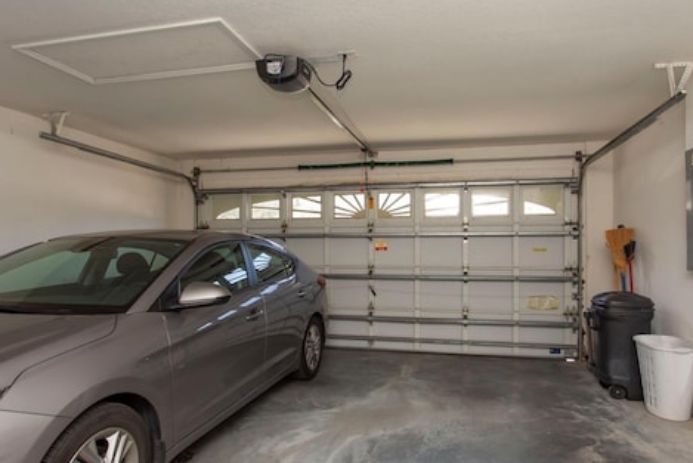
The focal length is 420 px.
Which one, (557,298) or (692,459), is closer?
(692,459)

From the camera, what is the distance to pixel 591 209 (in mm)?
5277

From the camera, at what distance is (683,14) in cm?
246

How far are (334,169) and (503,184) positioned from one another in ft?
7.50

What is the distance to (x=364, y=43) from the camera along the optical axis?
2846 mm

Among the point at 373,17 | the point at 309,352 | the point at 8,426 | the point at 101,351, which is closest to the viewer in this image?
the point at 8,426

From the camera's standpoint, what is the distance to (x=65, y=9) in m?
2.48

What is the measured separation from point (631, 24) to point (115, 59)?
135 inches

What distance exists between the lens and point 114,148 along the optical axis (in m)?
5.50

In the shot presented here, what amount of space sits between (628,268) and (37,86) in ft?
19.6

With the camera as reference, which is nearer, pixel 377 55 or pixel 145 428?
pixel 145 428

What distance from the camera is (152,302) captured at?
2.24 metres

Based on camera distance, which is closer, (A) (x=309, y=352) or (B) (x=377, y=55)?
(B) (x=377, y=55)

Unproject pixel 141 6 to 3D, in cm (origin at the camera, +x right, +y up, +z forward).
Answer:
(-113, 124, 244)

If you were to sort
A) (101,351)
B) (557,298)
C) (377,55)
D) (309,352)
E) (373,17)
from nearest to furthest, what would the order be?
(101,351) → (373,17) → (377,55) → (309,352) → (557,298)

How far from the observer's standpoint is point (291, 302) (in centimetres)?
373

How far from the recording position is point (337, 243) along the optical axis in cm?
596

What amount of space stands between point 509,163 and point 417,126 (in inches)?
61.9

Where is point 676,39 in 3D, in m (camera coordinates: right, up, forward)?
(2.16, 1.25, 2.77)

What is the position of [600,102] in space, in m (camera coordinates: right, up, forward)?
(2.38, 1.19, 3.94)

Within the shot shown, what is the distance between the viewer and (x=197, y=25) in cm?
265

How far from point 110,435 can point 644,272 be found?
15.8 feet

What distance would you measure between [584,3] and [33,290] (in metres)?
3.39
